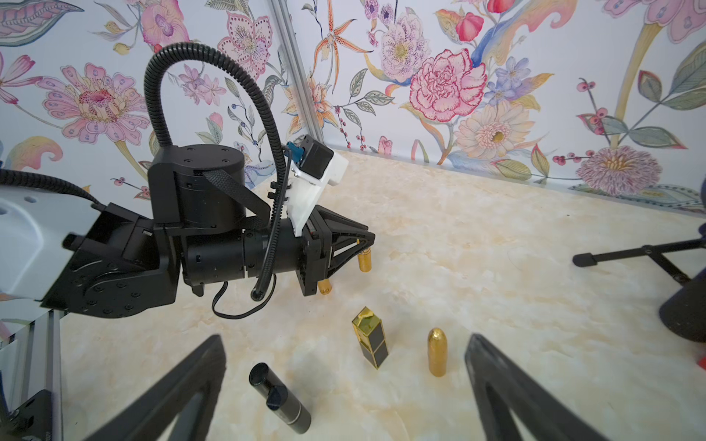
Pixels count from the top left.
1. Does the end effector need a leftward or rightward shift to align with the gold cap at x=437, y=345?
right
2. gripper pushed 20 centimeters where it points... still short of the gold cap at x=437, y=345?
No
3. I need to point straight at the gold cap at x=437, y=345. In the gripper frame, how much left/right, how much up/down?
Right 8.8 centimeters; down 12.5 centimeters
